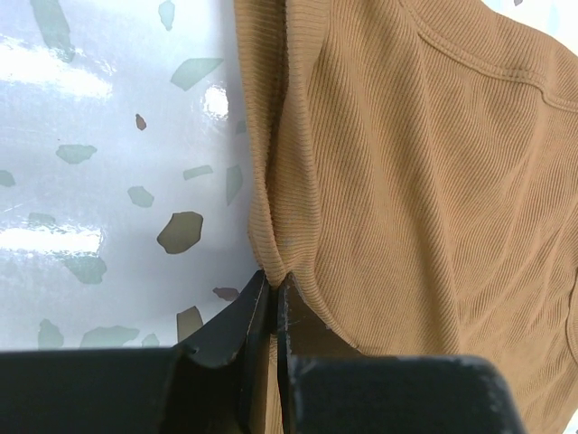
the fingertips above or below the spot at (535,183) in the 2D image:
Below.
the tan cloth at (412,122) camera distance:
14.6cm.
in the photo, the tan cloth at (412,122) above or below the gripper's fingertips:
Above.
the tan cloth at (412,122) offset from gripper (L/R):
5.7cm right.
